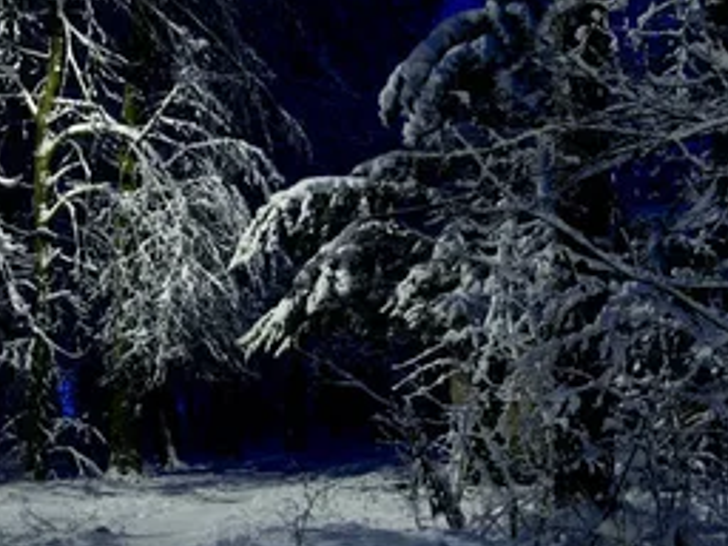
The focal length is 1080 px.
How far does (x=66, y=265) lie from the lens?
73.1 feet

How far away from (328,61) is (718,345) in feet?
63.6

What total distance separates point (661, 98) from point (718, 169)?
3.18 feet

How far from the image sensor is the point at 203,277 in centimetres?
1722

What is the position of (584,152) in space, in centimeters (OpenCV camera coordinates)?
(156, -86, 763)

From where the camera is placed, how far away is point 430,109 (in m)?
10.6

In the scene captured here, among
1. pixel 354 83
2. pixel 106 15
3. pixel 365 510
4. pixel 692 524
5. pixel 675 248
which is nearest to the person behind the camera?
pixel 692 524

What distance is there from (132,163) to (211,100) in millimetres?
1682

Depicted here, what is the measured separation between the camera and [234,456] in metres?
27.8

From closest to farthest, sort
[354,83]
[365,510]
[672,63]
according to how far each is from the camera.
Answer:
1. [672,63]
2. [365,510]
3. [354,83]

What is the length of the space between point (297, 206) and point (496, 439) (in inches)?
263

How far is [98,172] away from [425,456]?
561 inches

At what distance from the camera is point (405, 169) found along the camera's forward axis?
39.5 ft

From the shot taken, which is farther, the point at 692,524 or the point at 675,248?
the point at 675,248

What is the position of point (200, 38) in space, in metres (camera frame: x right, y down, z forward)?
(-2.52, -3.71, 18.32)

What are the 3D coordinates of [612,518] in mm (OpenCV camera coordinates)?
(1377, 1370, 5829)

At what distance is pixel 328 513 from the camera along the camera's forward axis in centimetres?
1105

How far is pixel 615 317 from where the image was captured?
508 cm

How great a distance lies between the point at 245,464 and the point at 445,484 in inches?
572

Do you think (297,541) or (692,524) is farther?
(297,541)

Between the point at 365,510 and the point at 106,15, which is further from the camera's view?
the point at 106,15

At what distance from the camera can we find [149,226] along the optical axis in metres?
16.9

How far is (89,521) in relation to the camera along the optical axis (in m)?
11.6
